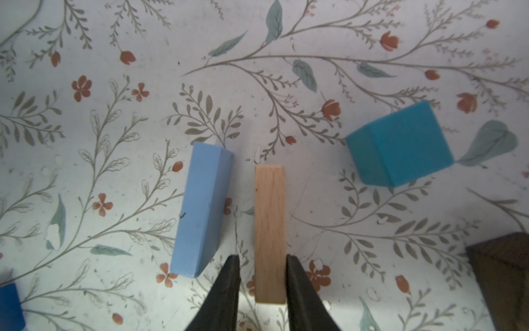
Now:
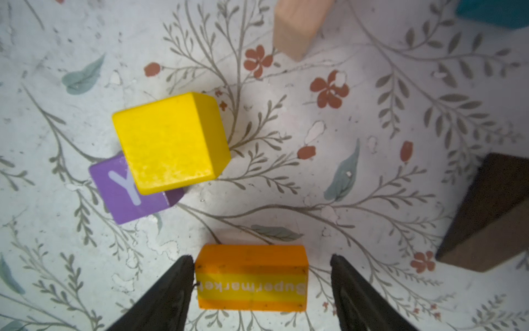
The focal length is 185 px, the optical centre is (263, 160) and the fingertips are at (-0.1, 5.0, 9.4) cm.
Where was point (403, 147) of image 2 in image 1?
[398, 282]
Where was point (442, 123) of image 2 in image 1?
[411, 248]
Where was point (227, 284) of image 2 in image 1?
out of view
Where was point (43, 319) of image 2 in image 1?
out of view
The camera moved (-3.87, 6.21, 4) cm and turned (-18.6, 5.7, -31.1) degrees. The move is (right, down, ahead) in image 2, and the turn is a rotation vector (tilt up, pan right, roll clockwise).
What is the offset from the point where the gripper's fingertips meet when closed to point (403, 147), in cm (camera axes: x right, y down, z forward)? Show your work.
In image 1: (398, 282)
Lens distortion: small
Without the rotation = (398, 282) rotated by (18.6, -5.7, 31.1) degrees = (303, 243)
Parallax in x = 303 - 403 = -100 px
Pixels from centre = 303 - 263 = 40 px
Depth = (focal length * move right - pixels from centre * move ahead) / parallax = (185 * (-3.87) - 40 * 4) / (-100) = (-715.95 - 160) / (-100) = -875.95 / (-100) = 8.8 cm
Right of the camera = (x - centre x) * depth / focal length = (403 - 263) * 8.8 / 185 = 6.7 cm
Down from the camera = (y - centre y) * depth / focal length = (147 - 160) * 8.8 / 185 = -0.6 cm
Offset = (right, down, depth) - fingertips = (6.7, -0.6, 8.8) - (-0.1, 5.0, 9.4) = (6.8, -5.6, -0.6) cm
Between the fingers? no
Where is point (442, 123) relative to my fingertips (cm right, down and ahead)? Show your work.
In image 1: (411, 248)
Lens distortion: small
Without the rotation = (411, 248) rotated by (18.6, -5.7, 31.1) degrees = (328, 228)
Parallax in x = 328 - 442 = -114 px
Pixels from centre = 328 - 263 = 65 px
Depth = (focal length * move right - pixels from centre * move ahead) / parallax = (185 * (-3.87) - 65 * 4) / (-114) = (-715.95 - 260) / (-114) = -975.95 / (-114) = 8.6 cm
Right of the camera = (x - centre x) * depth / focal length = (442 - 263) * 8.6 / 185 = 8.3 cm
Down from the camera = (y - centre y) * depth / focal length = (123 - 160) * 8.6 / 185 = -1.7 cm
Offset = (right, down, depth) - fingertips = (8.3, -1.7, 8.6) - (-0.1, 5.0, 9.4) = (8.4, -6.7, -0.8) cm
Between the fingers? no
